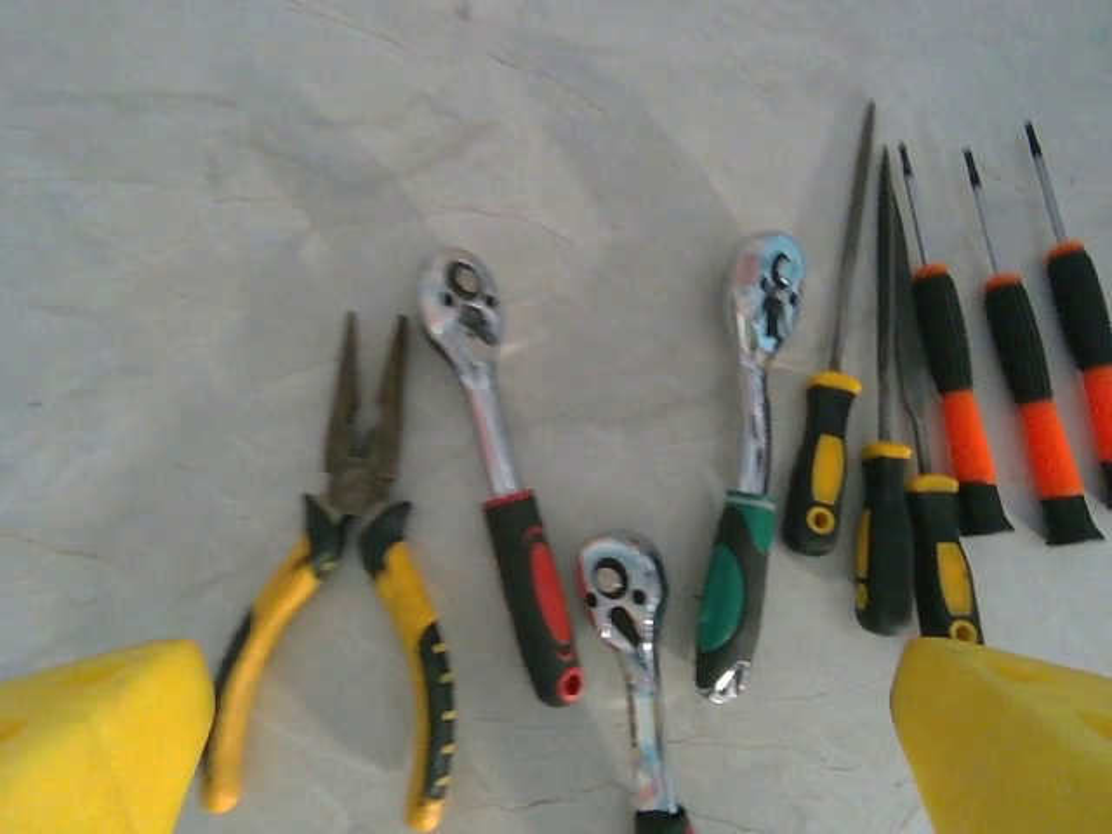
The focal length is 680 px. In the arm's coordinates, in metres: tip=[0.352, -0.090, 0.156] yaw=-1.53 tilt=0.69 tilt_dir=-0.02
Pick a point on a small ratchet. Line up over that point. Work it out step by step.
Small ratchet: at (631, 645)
Going straight down, the gripper lands at: (532, 623)
Error right in the picture: about 0.031 m
Error up in the picture: about -0.007 m
Picture right, in the arm's axes = (cos(yaw), sin(yaw)) = (cos(-1.53), sin(-1.53)) = (0.041, -0.999)
Picture up, in the arm's axes = (-sin(yaw), cos(yaw)) = (0.999, 0.041)
Move = error right * picture right + error up * picture up = 0.031 * (0.041, -0.999) + (-0.007) * (0.999, 0.041) = (-0.006, -0.031) m
Goal = tip + move = (0.352, -0.090) + (-0.006, -0.031) = (0.346, -0.121) m
Distance to move = sqrt((-0.006)^2 + (-0.031)^2) = 0.032 m
Lined up before the move (within 0.02 m)? 0.032 >= 0.02, so no
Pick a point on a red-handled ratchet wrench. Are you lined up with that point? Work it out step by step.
Red-handled ratchet wrench: at (504, 520)
Going straight down, the gripper lands at: (532, 623)
Error right in the picture: about -0.008 m
Error up in the picture: about 0.031 m
Picture right, in the arm's axes = (cos(yaw), sin(yaw)) = (cos(-1.53), sin(-1.53)) = (0.041, -0.999)
Picture up, in the arm's axes = (-sin(yaw), cos(yaw)) = (0.999, 0.041)
Move = error right * picture right + error up * picture up = -0.008 * (0.041, -0.999) + 0.031 * (0.999, 0.041) = (0.031, 0.009) m
Goal = tip + move = (0.352, -0.090) + (0.031, 0.009) = (0.383, -0.081) m
Distance to move = sqrt(0.031^2 + 0.009^2) = 0.032 m
Lined up (within 0.02 m)? 0.032 >= 0.02, so no
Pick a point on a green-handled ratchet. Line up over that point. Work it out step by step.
Green-handled ratchet: at (747, 504)
Going straight down, the gripper lands at: (532, 623)
Error right in the picture: about 0.067 m
Error up in the picture: about 0.034 m
Picture right, in the arm's axes = (cos(yaw), sin(yaw)) = (cos(-1.53), sin(-1.53)) = (0.041, -0.999)
Picture up, in the arm's axes = (-sin(yaw), cos(yaw)) = (0.999, 0.041)
Move = error right * picture right + error up * picture up = 0.067 * (0.041, -0.999) + 0.034 * (0.999, 0.041) = (0.037, -0.066) m
Goal = tip + move = (0.352, -0.090) + (0.037, -0.066) = (0.389, -0.156) m
Distance to move = sqrt(0.037^2 + (-0.066)^2) = 0.076 m
Lined up before the move (within 0.02 m)? 0.076 >= 0.02, so no
